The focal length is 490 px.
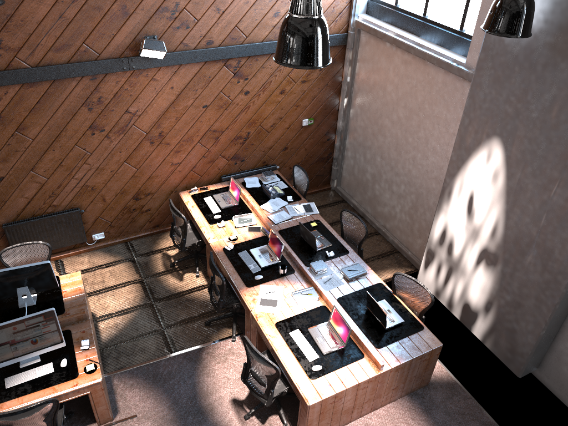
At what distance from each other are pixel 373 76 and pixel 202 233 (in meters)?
3.53

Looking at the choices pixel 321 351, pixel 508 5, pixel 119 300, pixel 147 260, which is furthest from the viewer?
pixel 147 260

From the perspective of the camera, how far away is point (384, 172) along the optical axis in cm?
788

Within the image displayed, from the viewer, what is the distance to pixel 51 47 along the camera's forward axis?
5884 mm

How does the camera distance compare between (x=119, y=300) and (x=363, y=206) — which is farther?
(x=363, y=206)

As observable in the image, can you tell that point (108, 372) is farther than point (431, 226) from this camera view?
No

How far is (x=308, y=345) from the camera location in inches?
211

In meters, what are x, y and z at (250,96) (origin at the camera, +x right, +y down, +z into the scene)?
(-0.51, -1.78, 7.50)

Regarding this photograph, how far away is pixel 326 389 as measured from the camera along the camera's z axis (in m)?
4.96

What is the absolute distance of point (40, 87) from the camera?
6060 millimetres

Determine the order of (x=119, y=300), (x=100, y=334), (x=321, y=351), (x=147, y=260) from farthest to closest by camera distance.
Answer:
1. (x=147, y=260)
2. (x=119, y=300)
3. (x=100, y=334)
4. (x=321, y=351)

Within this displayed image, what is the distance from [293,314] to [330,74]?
4140mm

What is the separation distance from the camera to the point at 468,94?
5576 mm

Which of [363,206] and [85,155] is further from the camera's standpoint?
[363,206]

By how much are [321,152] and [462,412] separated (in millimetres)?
4824

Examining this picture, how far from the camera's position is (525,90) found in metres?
4.92

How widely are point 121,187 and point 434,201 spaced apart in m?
4.58

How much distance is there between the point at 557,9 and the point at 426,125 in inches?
97.3

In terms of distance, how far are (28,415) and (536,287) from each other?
205 inches

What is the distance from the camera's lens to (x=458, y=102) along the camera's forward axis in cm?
616

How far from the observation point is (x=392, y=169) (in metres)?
7.67

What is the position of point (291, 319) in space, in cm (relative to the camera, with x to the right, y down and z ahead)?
(9, 123, 569)

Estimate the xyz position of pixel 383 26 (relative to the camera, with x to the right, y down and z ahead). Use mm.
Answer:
(1432, -2677, 7075)
